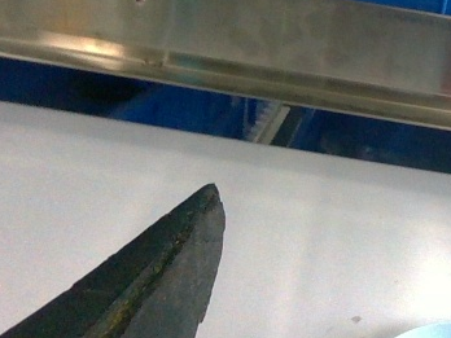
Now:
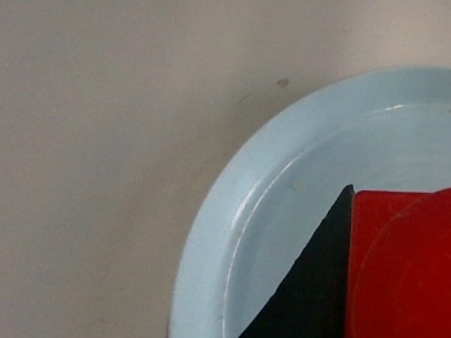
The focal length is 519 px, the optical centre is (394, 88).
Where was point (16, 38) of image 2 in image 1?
hidden
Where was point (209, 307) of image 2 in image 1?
out of view
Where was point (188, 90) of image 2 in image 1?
[291, 319]
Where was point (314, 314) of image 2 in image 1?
on the gripper
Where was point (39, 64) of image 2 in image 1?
hidden
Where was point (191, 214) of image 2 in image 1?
out of view
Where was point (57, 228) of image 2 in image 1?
out of view
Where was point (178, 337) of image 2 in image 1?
out of view
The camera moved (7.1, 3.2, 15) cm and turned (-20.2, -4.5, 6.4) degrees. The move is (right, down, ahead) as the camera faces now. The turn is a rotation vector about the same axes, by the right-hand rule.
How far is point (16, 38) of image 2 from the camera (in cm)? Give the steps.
In image 1: hidden, so can't triangulate
Depth ≈ 28.1 cm
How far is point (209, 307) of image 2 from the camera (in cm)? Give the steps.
In image 1: out of view, so can't triangulate
Depth ≈ 18.1 cm
